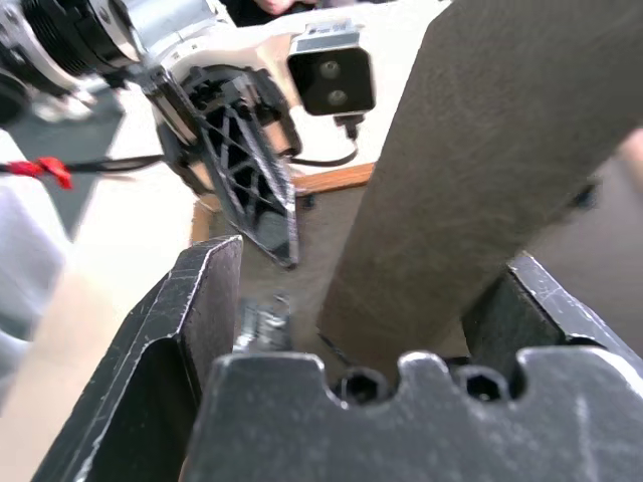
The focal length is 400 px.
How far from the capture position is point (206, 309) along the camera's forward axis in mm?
72

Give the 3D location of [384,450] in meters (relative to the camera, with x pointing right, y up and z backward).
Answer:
(0.008, -0.024, -0.045)

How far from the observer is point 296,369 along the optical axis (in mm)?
54

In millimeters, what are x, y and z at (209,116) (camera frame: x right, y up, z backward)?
(-46, 53, -170)

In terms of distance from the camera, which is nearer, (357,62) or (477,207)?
(477,207)

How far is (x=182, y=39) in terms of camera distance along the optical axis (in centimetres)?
18.7

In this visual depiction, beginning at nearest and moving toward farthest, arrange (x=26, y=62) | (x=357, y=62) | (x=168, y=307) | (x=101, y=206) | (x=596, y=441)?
1. (x=596, y=441)
2. (x=168, y=307)
3. (x=357, y=62)
4. (x=26, y=62)
5. (x=101, y=206)

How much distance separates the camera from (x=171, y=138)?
0.170 m

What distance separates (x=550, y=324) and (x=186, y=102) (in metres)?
0.146

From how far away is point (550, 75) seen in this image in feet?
0.215

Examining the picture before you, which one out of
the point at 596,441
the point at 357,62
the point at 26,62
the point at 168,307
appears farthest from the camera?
the point at 26,62

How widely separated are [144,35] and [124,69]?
0.067 m

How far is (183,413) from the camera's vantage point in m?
0.065

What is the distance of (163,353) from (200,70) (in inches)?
5.77

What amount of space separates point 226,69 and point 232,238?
0.107 m

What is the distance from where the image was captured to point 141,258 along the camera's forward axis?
1.005ft

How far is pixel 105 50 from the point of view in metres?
0.236

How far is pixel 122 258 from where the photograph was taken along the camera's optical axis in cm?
30.9

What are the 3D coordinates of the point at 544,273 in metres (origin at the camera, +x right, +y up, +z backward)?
(0.041, -0.006, -0.071)

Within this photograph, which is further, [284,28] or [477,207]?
[284,28]

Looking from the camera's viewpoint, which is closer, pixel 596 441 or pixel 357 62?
pixel 596 441

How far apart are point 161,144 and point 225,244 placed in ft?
0.352
